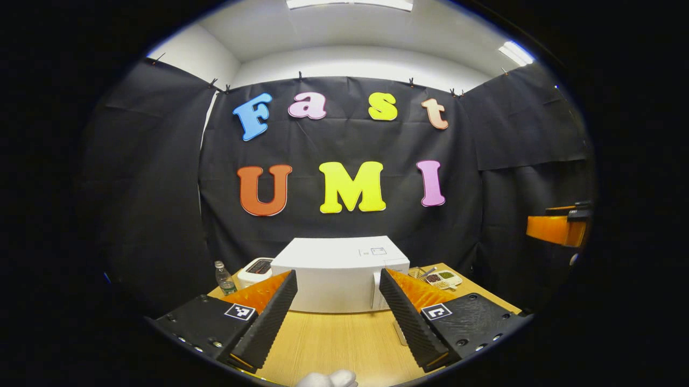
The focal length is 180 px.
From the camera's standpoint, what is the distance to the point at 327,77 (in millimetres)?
870

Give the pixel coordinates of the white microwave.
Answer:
[334,279]

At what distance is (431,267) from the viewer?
0.726 meters

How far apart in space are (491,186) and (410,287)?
3.384 feet

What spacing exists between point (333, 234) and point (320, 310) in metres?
0.465

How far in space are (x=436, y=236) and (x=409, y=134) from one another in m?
0.688

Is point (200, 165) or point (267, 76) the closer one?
point (200, 165)

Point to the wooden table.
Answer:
[334, 344]

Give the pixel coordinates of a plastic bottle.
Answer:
[223, 278]

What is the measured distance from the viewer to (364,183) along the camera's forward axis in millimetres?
879

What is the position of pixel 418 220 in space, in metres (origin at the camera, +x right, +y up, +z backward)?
(0.409, -0.152, -0.867)

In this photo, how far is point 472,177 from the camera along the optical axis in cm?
84.3

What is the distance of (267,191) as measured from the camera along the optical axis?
0.811 m

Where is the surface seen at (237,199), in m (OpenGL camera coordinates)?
(-0.555, -0.021, -0.777)

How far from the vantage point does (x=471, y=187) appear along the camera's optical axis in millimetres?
843

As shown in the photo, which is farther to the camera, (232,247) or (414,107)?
(414,107)

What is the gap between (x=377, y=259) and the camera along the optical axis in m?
0.432

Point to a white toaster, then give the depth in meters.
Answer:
(257, 267), 0.511 meters

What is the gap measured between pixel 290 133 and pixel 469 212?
45.97 inches

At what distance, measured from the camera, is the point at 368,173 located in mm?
883
